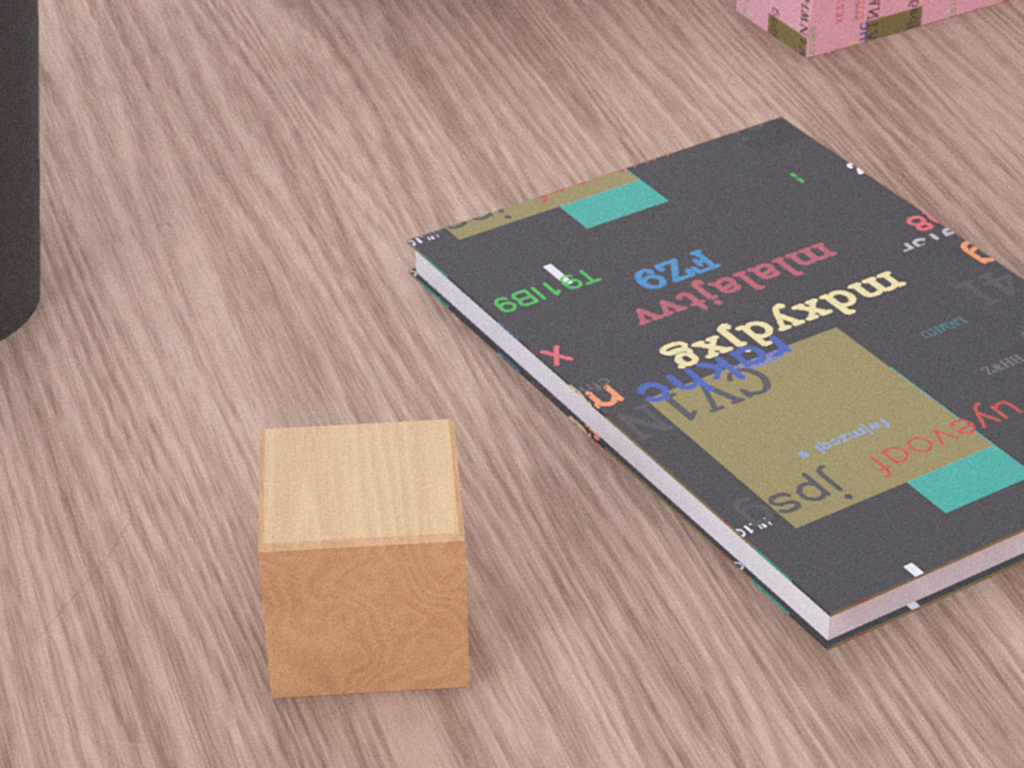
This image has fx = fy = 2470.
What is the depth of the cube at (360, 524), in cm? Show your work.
Real size ~ 6.1 cm
Endpoints: (354, 424), (370, 692)
Size in the image = sqrt((370 - 354)**2 + (692 - 424)**2) = 268 px
Depth = focal length * real size / size in the image = 2470 * 6.1 / 268 = 56.2 cm
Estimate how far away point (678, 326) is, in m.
0.656
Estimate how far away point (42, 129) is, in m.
0.772
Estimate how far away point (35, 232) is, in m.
0.673
